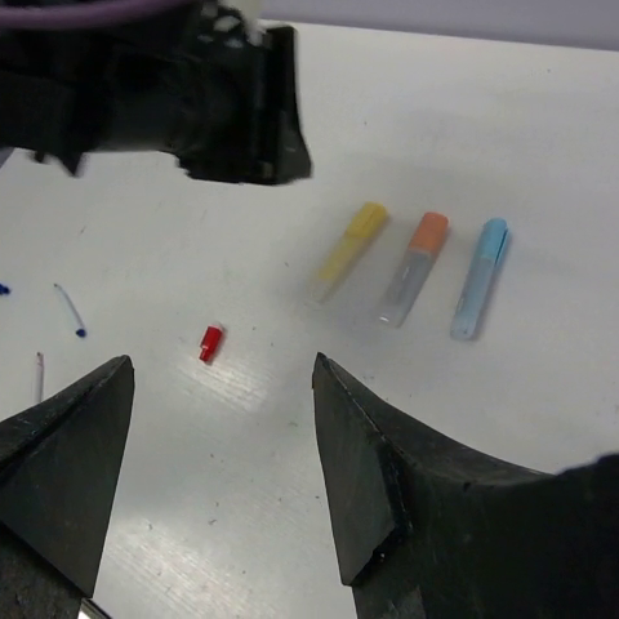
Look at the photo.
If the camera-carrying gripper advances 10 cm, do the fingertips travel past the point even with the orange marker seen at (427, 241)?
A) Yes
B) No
B)
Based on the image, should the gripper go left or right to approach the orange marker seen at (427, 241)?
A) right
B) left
A)
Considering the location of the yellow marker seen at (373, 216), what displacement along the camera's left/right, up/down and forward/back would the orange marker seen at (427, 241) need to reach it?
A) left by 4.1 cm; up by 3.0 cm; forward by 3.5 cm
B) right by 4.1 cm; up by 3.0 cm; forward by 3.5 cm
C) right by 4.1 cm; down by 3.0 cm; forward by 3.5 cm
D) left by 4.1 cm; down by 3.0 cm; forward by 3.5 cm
A)
